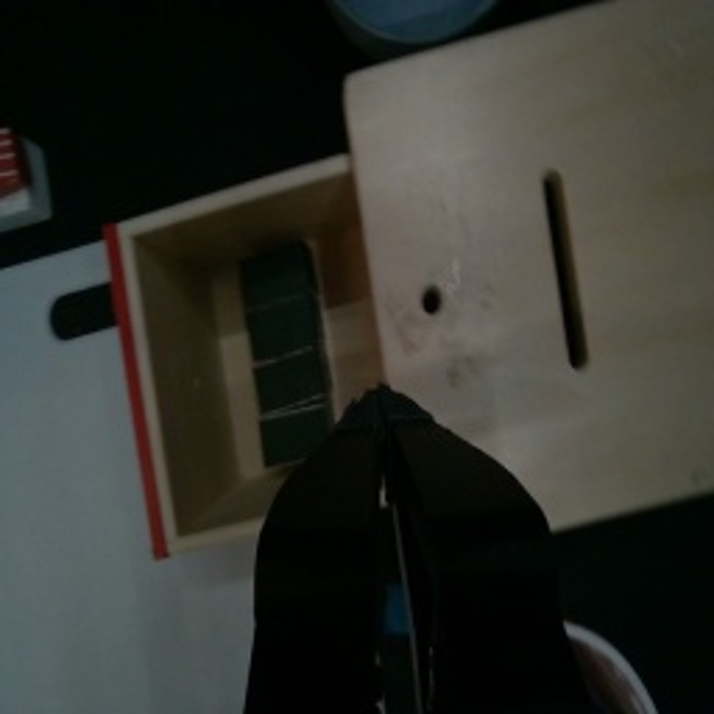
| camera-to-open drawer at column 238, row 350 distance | 27.2 centimeters |
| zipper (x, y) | no zipper in this image |
